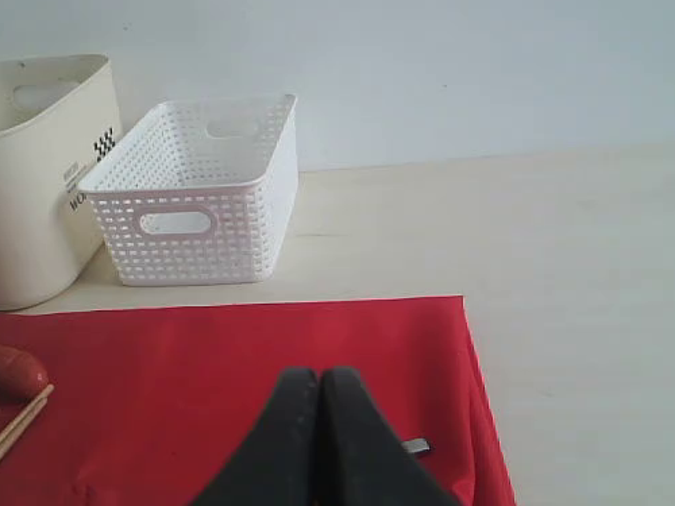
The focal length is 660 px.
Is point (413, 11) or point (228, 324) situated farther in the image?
point (413, 11)

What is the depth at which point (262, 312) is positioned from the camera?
472 millimetres

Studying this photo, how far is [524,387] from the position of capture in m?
0.404

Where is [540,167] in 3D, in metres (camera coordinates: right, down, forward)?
(0.200, -0.084, 0.662)

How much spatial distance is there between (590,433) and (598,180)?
1.070 feet

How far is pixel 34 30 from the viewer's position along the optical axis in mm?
632

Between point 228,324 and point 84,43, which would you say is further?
point 84,43

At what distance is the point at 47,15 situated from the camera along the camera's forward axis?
2.050 ft

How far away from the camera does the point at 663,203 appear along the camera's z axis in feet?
1.919

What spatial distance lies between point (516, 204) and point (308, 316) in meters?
0.242

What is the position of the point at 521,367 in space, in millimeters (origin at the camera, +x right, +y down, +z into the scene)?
(113, 71, 419)

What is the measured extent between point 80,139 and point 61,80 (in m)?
0.156

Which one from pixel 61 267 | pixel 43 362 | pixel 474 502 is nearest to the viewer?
pixel 474 502

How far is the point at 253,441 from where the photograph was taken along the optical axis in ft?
0.294

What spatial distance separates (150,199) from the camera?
1.582 feet

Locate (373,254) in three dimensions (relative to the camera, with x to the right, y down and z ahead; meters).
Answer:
(0.029, 0.001, 0.544)

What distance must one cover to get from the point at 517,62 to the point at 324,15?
18.9cm

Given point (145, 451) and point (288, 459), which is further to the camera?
point (145, 451)

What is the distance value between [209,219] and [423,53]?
0.923 ft

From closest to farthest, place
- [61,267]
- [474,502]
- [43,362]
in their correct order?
[474,502] < [43,362] < [61,267]

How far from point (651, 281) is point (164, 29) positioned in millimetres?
476

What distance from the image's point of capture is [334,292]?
19.78 inches

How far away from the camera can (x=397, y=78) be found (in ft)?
2.123
